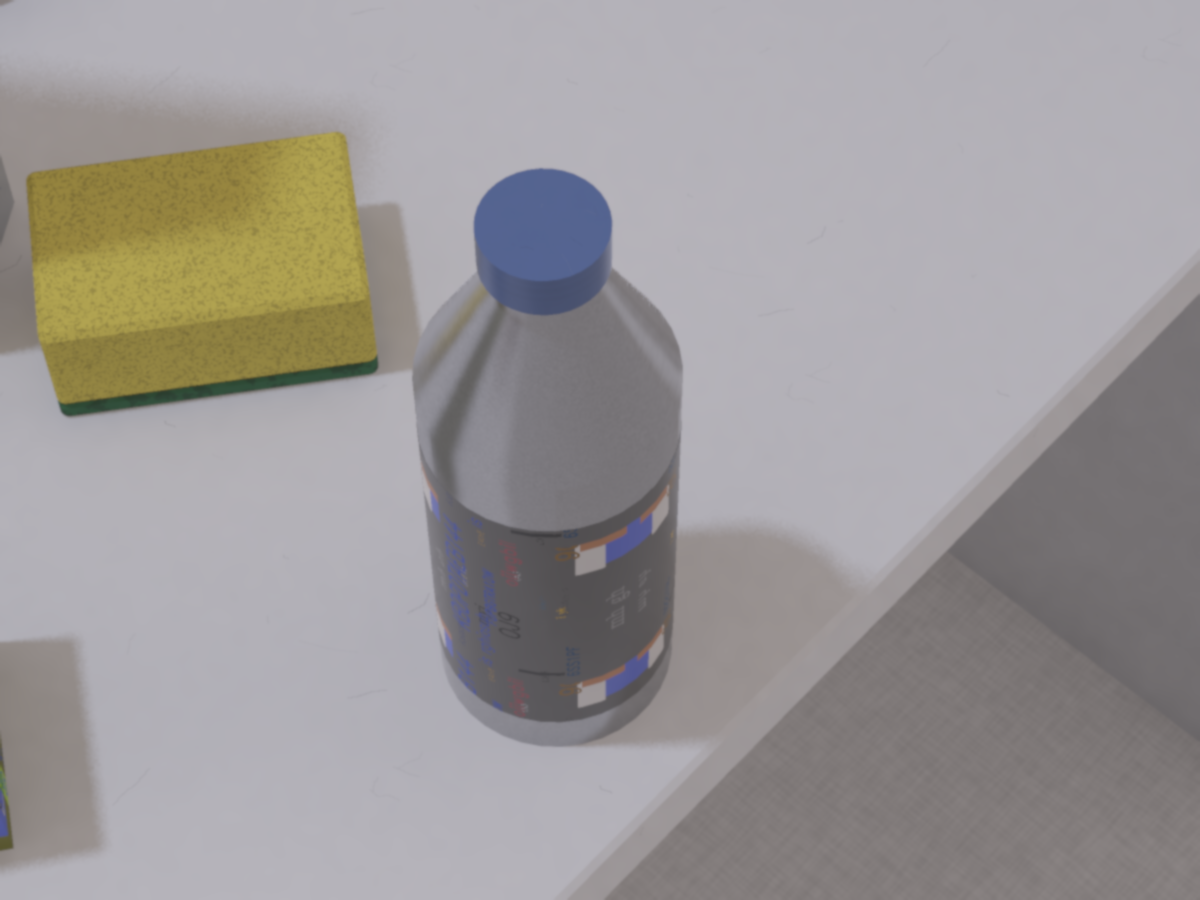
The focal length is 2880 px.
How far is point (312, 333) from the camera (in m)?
0.81
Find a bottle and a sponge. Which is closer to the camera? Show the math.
Bottle: at (550, 470), depth ≈ 65.1 cm
Sponge: at (200, 274), depth ≈ 80.0 cm
Compare the depths: 65.1 < 80.0
Closer to the camera: bottle
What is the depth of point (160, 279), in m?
0.80
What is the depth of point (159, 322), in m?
0.79
